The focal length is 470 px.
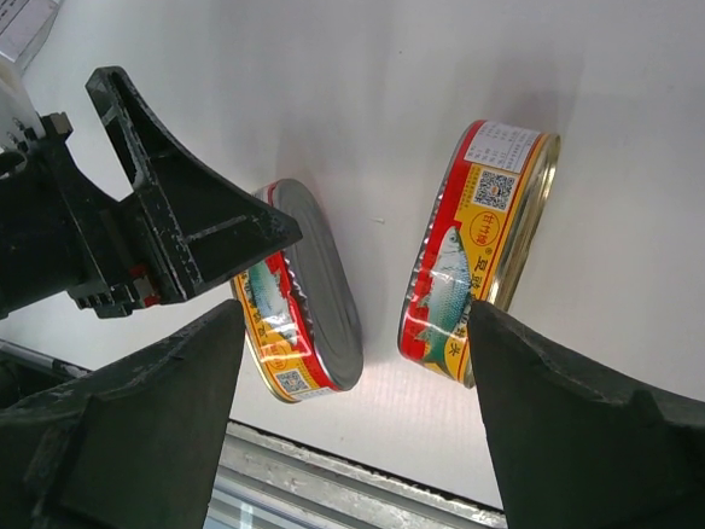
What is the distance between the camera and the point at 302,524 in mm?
371

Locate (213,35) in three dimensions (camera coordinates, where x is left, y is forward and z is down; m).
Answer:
(0.114, 0.382, -0.187)

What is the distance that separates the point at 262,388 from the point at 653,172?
31.0 centimetres

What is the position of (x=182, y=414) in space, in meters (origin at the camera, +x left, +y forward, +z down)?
(0.036, 0.100, 0.032)

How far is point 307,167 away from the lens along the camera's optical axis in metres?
0.351

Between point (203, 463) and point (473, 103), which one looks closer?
point (203, 463)

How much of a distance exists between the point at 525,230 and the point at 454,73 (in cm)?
12.1

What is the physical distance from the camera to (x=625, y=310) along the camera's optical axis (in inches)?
10.47

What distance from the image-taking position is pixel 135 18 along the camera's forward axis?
417mm

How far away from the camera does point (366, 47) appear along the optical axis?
0.325 metres

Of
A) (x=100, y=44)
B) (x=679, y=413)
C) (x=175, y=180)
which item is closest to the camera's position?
(x=679, y=413)

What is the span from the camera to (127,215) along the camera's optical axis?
209 millimetres

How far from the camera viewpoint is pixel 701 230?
9.75 inches

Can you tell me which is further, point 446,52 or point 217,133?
point 217,133

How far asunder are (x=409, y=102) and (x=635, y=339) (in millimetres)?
202

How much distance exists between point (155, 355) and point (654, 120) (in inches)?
10.94

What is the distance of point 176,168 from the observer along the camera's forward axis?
0.215m

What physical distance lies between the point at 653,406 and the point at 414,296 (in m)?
0.186

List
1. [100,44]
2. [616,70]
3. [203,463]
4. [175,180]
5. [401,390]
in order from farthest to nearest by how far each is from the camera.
[100,44] > [401,390] > [616,70] > [175,180] > [203,463]

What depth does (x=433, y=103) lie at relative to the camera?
30.7 cm

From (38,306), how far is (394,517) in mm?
424

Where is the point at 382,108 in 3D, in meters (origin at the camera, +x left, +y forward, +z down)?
(-0.020, 0.323, -0.108)

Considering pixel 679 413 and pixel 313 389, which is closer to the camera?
pixel 679 413
